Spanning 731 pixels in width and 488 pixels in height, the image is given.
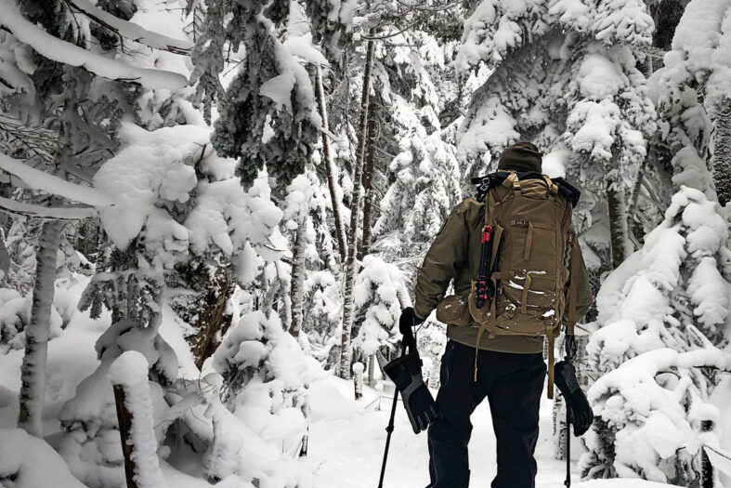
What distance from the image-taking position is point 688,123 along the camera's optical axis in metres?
9.40

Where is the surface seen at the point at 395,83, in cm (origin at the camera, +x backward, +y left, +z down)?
(-1717, -80, -415)

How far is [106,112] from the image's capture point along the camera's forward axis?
18.2 ft

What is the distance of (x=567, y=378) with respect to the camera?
15.3ft

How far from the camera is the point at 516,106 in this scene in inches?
418

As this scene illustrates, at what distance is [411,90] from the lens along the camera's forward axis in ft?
56.0

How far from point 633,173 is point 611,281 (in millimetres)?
1595

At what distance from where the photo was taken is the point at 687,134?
9.79 meters

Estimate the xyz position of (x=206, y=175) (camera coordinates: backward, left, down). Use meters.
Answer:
(-4.98, 1.12, -0.50)

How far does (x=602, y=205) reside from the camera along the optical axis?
38.1 feet

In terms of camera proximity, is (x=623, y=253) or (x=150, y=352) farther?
(x=623, y=253)

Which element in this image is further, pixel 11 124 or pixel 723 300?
pixel 723 300

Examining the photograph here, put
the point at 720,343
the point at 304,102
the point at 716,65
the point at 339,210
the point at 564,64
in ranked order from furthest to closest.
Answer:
the point at 339,210
the point at 564,64
the point at 720,343
the point at 304,102
the point at 716,65

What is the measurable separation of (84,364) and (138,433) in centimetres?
363

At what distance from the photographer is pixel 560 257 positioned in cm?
449

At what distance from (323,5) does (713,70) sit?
2251mm

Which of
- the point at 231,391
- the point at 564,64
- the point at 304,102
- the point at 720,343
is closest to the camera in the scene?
the point at 304,102

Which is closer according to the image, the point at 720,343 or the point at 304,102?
the point at 304,102

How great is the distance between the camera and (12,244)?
8.61 meters

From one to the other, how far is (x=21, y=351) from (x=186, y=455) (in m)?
3.96

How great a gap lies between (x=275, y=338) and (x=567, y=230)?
3.50 metres

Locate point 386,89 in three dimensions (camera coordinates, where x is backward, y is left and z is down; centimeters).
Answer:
(-1615, -55, -374)

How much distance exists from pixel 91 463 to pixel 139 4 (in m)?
3.64
